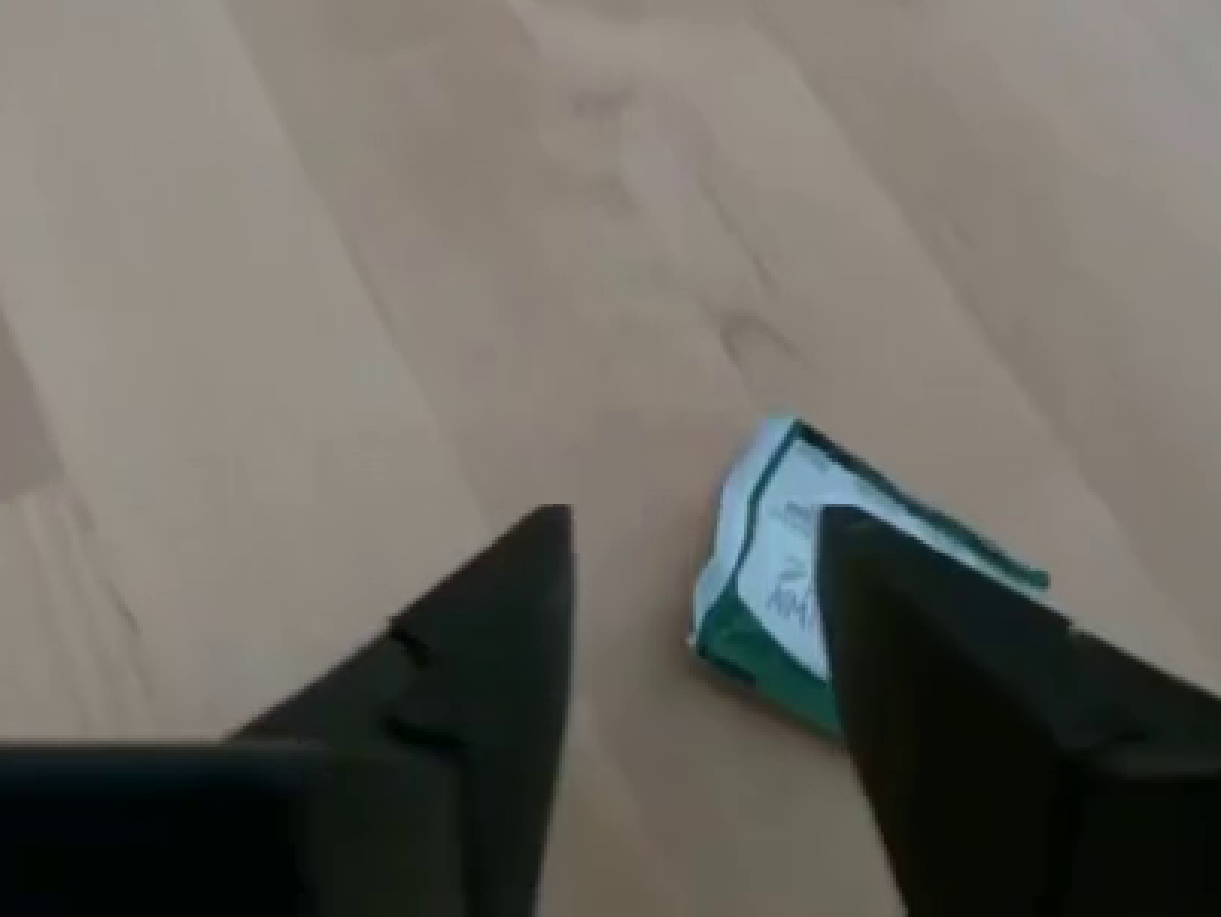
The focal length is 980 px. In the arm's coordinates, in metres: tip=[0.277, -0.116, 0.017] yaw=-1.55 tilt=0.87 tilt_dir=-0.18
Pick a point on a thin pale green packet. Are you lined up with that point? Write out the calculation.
Thin pale green packet: at (797, 475)
Where the gripper would land if lowered vertically: (626, 610)
Error right in the image ≈ 0.025 m
Error up in the image ≈ 0.019 m
Image right, in the arm's axes = (cos(yaw), sin(yaw)) = (cos(-1.55), sin(-1.55)) = (0.021, -1.000)
Image up, in the arm's axes = (-sin(yaw), cos(yaw)) = (1.000, 0.021)
Move = error right × image right + error up × image up = 0.025 × (0.021, -1.000) + 0.019 × (1.000, 0.021) = (0.020, -0.025) m
Target = tip + move = (0.277, -0.116) + (0.020, -0.025) = (0.297, -0.141) m
Distance to move = √(0.020² + (-0.025)²) = 0.032 m
Lined up (within 0.02 m)? 0.032 ≥ 0.02, so no
